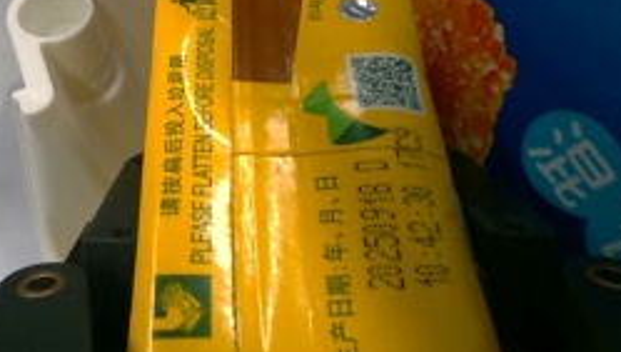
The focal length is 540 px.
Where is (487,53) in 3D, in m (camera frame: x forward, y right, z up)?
(0.091, 0.029, 0.020)

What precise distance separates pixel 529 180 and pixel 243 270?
0.143ft

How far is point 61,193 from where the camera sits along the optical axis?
0.126 meters

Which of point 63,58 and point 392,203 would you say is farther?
point 63,58

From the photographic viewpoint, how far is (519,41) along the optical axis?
85mm

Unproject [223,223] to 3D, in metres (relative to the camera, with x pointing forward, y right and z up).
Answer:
(0.066, -0.011, -0.006)

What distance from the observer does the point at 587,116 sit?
79 mm

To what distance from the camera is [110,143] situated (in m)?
0.137

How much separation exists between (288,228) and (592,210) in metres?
0.039

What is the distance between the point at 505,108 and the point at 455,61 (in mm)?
11

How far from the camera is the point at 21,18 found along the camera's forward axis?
0.368ft

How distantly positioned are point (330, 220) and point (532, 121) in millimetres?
40

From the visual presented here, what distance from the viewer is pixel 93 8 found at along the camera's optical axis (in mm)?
116

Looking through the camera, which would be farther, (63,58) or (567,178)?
(63,58)

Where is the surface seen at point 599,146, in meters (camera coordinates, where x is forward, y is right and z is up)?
(0.078, 0.039, 0.004)

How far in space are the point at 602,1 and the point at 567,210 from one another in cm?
2.8

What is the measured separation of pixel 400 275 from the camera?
64 mm

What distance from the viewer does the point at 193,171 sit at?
69 mm

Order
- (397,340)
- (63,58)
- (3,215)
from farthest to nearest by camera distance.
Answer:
1. (3,215)
2. (63,58)
3. (397,340)

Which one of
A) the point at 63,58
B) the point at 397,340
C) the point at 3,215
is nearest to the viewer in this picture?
the point at 397,340

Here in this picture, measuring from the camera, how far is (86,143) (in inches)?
4.83

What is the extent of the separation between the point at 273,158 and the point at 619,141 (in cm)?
4.6
